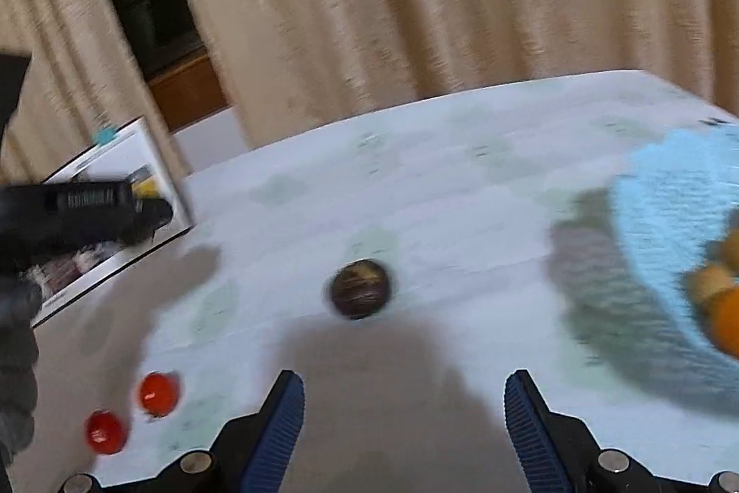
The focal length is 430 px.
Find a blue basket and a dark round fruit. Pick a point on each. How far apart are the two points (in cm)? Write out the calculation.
Blue basket: at (687, 189), depth: about 21.2 cm
Dark round fruit: at (361, 289), depth: about 24.1 cm
Difference across the image: about 20.5 cm
Depth difference = 24.1 - 21.2 = 2.9 cm
Total distance = sqrt(difference across the image^2 + depth difference^2) = sqrt(20.5^2 + 2.9^2) = 20.7 cm
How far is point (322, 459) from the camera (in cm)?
18.1
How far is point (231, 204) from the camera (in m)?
0.445
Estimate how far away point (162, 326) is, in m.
0.305
